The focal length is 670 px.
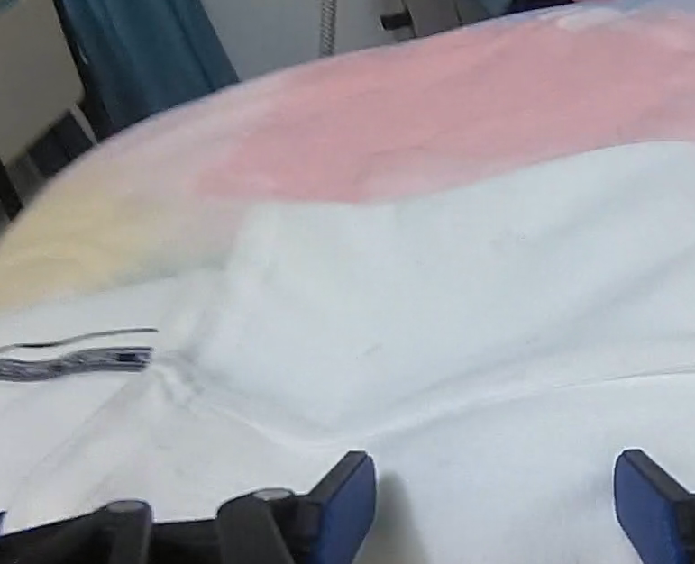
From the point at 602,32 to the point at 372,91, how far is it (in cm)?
18.7

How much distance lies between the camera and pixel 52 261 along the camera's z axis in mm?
565

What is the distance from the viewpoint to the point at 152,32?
183.3 centimetres

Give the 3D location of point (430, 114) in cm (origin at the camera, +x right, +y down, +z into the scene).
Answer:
(5.7, -12.0, 47.2)

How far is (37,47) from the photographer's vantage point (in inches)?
55.07

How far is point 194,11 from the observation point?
1816mm

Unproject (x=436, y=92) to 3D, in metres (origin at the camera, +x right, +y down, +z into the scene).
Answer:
(0.063, -0.143, 0.489)

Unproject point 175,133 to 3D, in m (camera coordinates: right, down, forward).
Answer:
(-0.167, -0.139, 0.617)

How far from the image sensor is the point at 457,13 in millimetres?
1318

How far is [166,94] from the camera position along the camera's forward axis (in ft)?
6.370

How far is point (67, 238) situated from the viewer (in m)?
0.584

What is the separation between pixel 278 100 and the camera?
1.897 ft

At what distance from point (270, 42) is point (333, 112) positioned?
147.9 cm

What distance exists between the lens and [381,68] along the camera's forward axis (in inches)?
21.90
